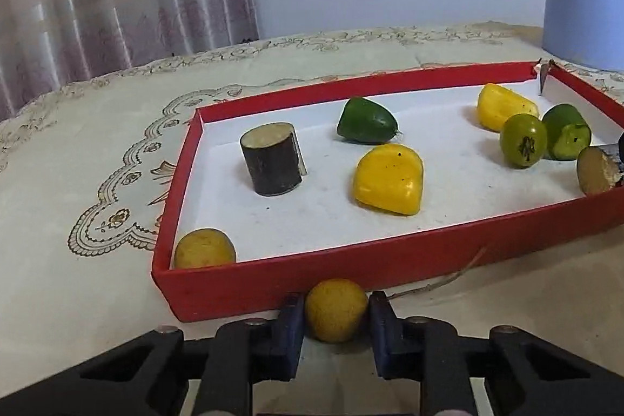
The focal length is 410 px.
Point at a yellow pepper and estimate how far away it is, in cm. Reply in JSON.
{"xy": [388, 176], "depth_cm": 21.6}
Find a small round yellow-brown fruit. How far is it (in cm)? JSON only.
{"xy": [334, 308], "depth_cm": 14.0}
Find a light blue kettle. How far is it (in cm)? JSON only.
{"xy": [596, 20], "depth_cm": 40.4}
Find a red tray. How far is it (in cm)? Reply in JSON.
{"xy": [247, 286], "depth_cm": 16.2}
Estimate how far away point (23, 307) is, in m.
0.182
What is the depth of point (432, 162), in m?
0.263
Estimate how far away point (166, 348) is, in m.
0.083
